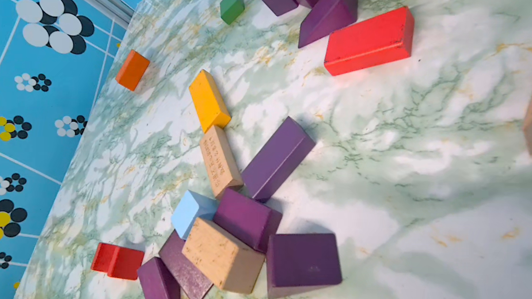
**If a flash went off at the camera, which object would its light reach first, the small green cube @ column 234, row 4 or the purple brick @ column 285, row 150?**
The purple brick

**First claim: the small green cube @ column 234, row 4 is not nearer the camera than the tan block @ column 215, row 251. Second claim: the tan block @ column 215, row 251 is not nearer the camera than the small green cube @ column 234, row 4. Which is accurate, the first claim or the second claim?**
The first claim

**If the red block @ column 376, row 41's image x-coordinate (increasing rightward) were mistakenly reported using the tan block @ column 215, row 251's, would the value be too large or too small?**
Too small

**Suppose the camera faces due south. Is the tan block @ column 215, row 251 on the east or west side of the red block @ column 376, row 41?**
East

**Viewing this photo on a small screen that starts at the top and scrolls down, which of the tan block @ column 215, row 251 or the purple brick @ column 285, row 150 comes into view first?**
The purple brick

